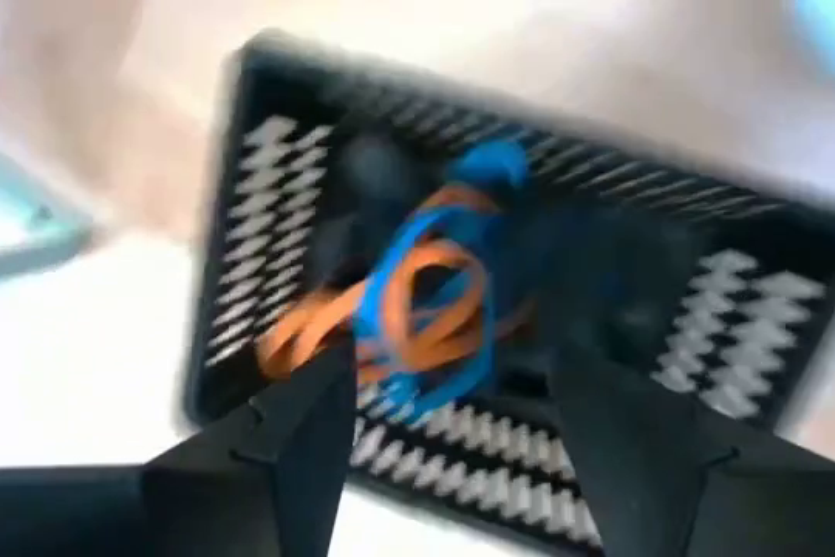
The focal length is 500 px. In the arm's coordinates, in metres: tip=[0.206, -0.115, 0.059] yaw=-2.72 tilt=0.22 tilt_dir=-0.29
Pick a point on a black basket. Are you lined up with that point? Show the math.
Black basket: pixel (787, 245)
Spot straight below the gripper: (472, 300)
Gap right in the picture ≈ 0.082 m
Gap up in the picture ≈ 0.021 m
Picture right, in the arm's axes = (cos(yaw), sin(yaw)) = (cos(-2.72), sin(-2.72)) = (-0.912, -0.409)
Picture up, in the arm's axes = (-sin(yaw), cos(yaw)) = (0.409, -0.912)
Move = gap right × picture right + gap up × picture up = 0.082 × (-0.912, -0.409) + 0.021 × (0.409, -0.912) = (-0.066, -0.053) m
New position = tip + move = (0.206, -0.115) + (-0.066, -0.053) = (0.140, -0.168) m
Length of the move = √((-0.066)² + (-0.053)²) = 0.085 m
Lined up (within 0.02 m)? 0.085 ≥ 0.02, so no
